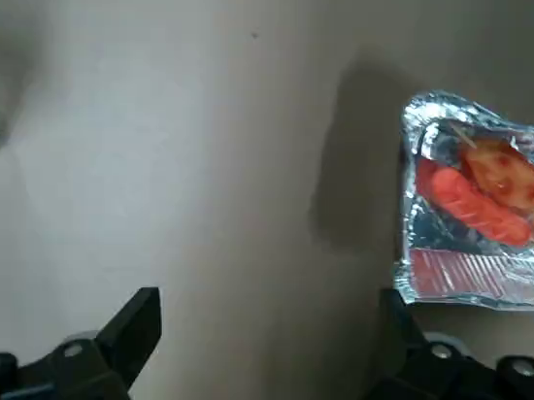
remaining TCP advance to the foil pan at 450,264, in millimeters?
160
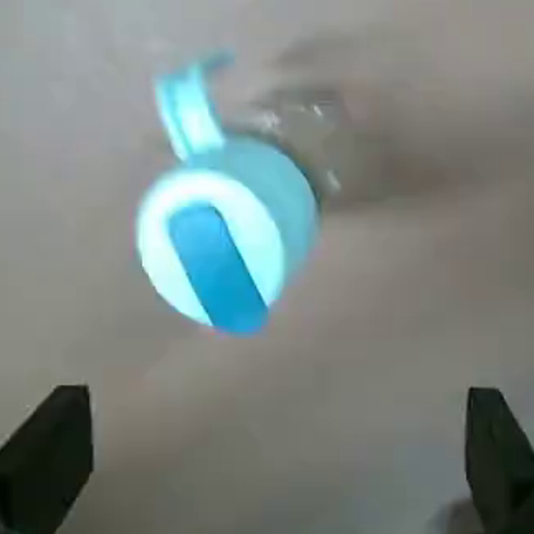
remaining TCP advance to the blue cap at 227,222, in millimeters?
79
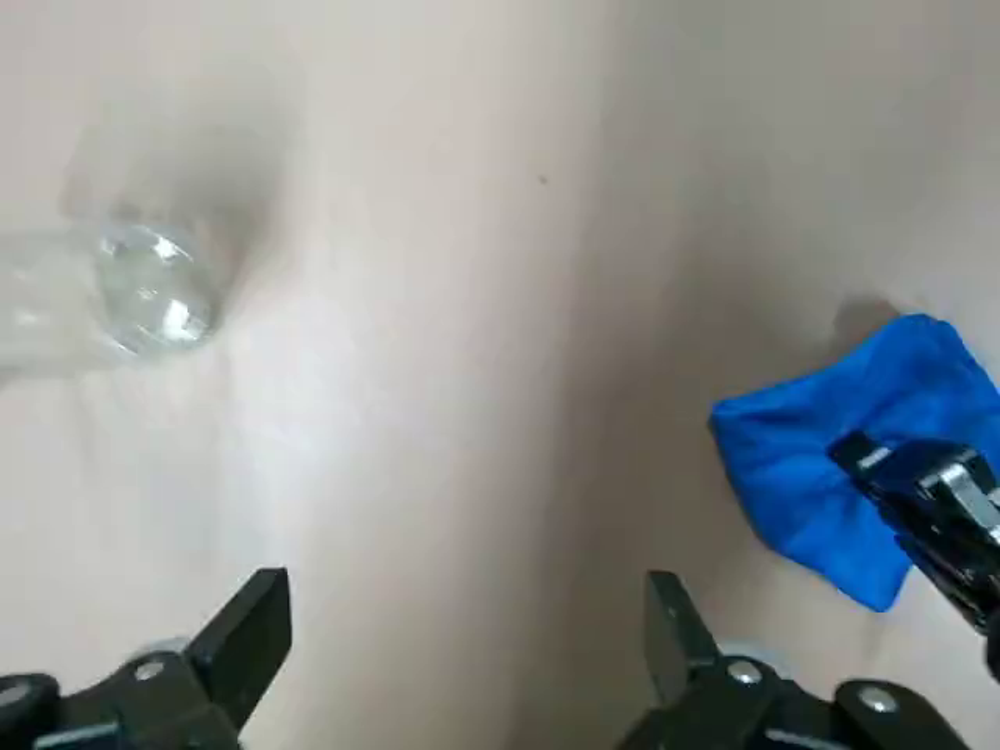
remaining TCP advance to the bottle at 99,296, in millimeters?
211
